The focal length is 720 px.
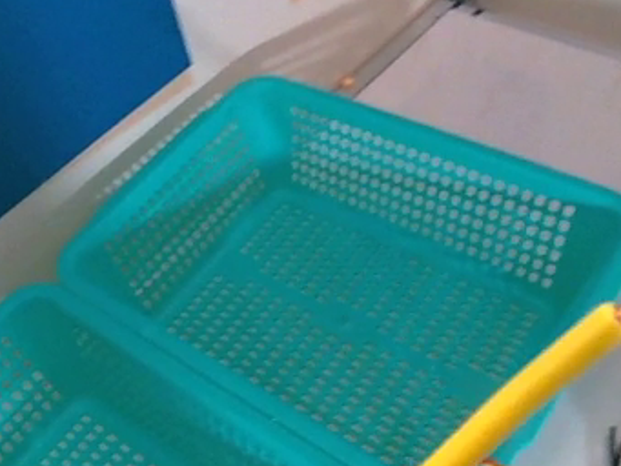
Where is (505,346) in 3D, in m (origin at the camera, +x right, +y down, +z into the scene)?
(0.147, 0.087, 0.547)

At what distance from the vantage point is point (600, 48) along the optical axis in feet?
2.528

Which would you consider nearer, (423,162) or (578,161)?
(423,162)

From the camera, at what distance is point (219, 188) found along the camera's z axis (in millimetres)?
633

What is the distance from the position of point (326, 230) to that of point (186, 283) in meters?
0.133

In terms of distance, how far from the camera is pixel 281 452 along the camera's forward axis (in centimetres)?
40.6

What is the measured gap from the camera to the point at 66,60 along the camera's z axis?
52.6 centimetres

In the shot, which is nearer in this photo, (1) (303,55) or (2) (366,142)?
(2) (366,142)

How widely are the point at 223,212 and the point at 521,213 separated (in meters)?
0.254

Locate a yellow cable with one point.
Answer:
(468, 443)

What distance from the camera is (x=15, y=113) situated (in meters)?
0.508

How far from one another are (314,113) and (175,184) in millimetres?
131

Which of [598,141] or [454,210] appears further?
[598,141]

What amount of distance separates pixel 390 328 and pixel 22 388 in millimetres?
289

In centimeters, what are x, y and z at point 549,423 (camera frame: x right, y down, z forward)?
(16.8, 13.5, 50.5)

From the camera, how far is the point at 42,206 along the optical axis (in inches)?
22.03

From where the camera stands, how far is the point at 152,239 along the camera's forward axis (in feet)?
1.921

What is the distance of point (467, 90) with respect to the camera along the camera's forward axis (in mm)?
754
